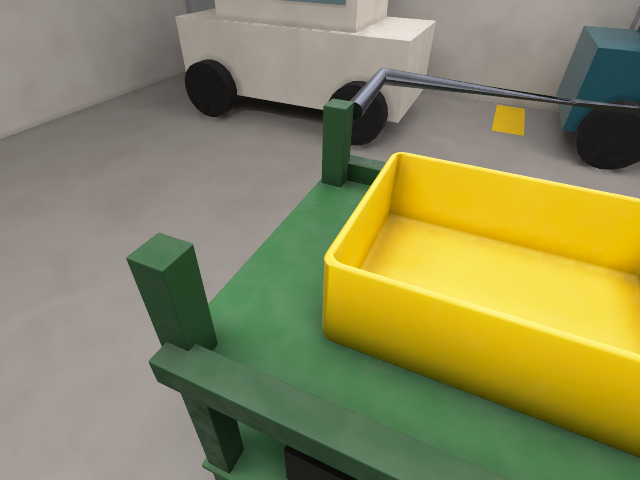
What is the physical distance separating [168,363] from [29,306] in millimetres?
1575

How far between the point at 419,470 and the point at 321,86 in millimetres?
2848

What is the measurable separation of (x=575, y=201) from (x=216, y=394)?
533 mm

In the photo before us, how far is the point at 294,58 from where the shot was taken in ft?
9.146

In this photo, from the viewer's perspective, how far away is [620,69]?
93.56 inches

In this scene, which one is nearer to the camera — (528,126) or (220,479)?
(220,479)

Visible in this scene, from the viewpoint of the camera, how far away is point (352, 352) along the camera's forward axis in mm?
458

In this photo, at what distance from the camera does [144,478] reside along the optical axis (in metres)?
1.074

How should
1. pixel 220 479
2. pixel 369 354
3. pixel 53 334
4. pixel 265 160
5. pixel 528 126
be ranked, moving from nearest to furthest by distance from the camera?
1. pixel 369 354
2. pixel 220 479
3. pixel 53 334
4. pixel 265 160
5. pixel 528 126

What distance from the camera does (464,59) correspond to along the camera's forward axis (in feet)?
11.729

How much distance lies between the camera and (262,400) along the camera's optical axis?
0.367 m

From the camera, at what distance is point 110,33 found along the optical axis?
339.1cm

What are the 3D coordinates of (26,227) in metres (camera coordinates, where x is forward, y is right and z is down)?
(1.982, -1.550, -0.066)

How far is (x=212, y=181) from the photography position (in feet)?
7.849

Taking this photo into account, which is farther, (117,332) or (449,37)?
(449,37)

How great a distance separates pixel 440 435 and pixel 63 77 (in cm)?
387.2

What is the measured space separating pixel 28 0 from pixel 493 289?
373.6 cm

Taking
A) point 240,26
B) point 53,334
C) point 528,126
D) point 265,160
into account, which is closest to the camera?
point 53,334

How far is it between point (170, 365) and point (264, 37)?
291.3 centimetres

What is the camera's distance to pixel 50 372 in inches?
52.31

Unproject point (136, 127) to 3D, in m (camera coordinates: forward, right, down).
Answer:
(3.046, -1.489, -0.913)

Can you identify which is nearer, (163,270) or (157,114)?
(163,270)

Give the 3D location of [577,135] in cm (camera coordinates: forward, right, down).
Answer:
(258.7, 177.5, -72.0)
